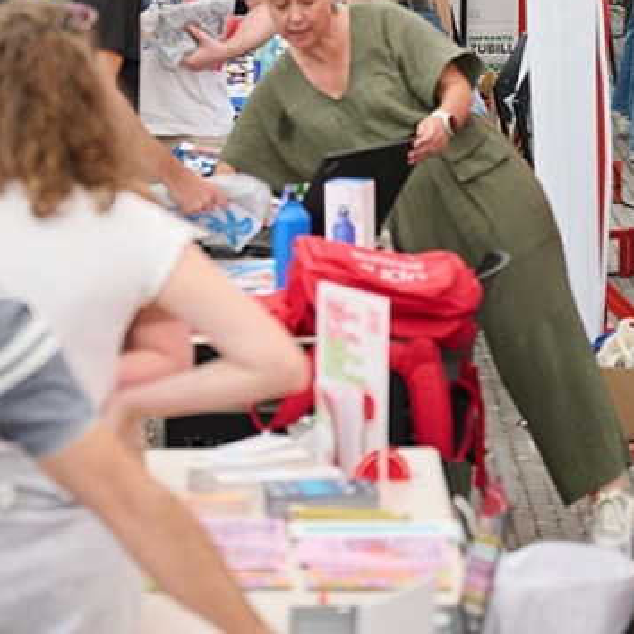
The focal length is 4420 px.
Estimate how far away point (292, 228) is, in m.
9.491
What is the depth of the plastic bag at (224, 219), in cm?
999.0
